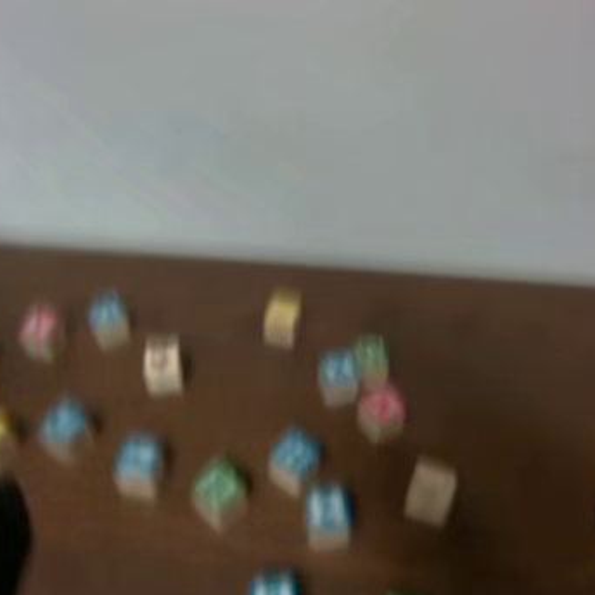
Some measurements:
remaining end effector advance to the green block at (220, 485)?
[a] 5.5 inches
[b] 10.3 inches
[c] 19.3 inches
b

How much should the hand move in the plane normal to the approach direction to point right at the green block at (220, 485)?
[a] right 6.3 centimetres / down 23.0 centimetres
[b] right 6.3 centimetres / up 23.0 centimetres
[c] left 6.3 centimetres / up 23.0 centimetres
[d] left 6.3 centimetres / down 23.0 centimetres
d

